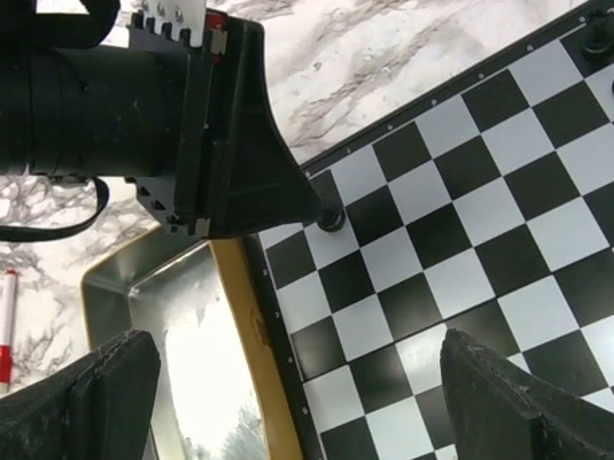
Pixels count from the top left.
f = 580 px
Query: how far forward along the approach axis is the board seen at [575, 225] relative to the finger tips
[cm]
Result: About 13.5 cm.
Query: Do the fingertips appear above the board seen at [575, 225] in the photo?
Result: No.
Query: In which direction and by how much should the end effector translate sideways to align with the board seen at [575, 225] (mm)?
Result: 144 mm right.
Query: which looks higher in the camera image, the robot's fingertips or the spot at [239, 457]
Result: The robot's fingertips.
